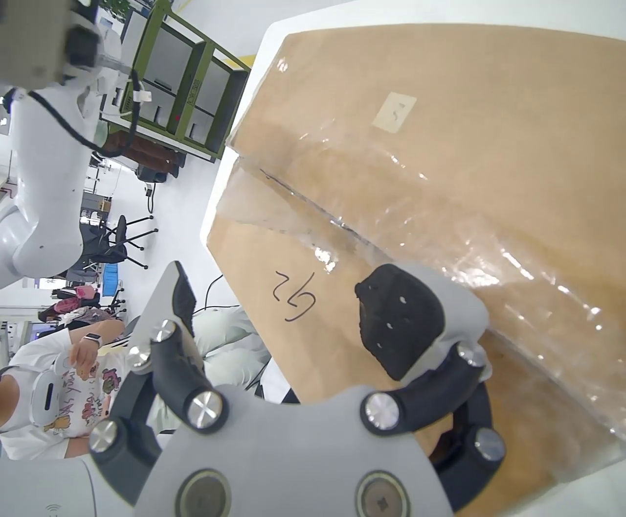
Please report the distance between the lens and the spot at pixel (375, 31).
about 14.1 centimetres
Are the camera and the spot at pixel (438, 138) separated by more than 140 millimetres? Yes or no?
no
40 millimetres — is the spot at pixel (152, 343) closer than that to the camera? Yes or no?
no
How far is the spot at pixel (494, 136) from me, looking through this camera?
about 9.1 centimetres
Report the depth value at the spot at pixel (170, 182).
about 274.4 centimetres
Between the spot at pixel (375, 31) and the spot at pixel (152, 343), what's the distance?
about 20.8 centimetres
